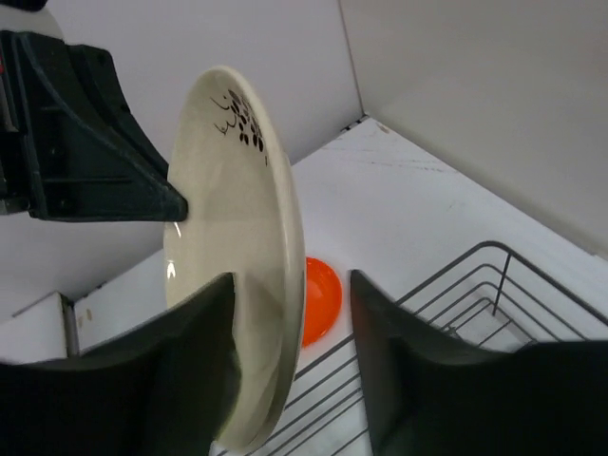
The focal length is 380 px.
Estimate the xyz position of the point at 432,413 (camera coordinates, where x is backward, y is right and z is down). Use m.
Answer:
(-0.055, 0.019, 0.027)

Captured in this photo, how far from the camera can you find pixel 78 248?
2.274ft

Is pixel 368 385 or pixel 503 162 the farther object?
pixel 503 162

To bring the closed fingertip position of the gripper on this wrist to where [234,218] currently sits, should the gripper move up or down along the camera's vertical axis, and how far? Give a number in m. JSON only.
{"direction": "up", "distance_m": 0.025}

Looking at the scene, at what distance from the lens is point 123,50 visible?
545 millimetres

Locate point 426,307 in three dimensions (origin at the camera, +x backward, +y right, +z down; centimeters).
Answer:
(-50.4, 16.2, 10.3)

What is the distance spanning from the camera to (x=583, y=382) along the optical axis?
1.23 inches

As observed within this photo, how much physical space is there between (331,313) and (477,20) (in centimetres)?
41.3

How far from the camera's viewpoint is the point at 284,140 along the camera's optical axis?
786mm

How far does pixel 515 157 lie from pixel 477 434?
0.56 metres

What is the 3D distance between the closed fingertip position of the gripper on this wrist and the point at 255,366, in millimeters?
38

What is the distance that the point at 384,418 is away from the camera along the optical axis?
7.7 cm

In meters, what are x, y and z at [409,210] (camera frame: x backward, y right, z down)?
(-0.613, 0.170, -0.033)

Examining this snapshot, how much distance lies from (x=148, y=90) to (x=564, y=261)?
658 millimetres

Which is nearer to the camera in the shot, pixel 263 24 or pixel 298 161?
pixel 263 24

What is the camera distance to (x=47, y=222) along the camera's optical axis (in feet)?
2.08

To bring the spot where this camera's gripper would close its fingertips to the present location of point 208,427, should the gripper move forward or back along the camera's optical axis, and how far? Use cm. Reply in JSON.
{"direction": "back", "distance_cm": 4.9}

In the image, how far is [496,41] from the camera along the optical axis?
43.5 centimetres

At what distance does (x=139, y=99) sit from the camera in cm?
59.5

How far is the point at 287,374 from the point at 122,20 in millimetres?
591

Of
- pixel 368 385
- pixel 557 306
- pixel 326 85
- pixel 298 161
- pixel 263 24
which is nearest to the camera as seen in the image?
pixel 368 385

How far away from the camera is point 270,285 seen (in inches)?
5.96

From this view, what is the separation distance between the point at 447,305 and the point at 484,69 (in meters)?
0.31

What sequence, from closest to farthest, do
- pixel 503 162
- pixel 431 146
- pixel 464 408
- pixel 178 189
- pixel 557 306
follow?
pixel 464 408, pixel 178 189, pixel 557 306, pixel 503 162, pixel 431 146

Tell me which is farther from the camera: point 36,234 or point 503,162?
point 36,234

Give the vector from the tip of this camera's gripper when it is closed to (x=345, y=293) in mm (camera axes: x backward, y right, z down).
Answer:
(-403, 63, 72)

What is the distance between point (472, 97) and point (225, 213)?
46.7 cm
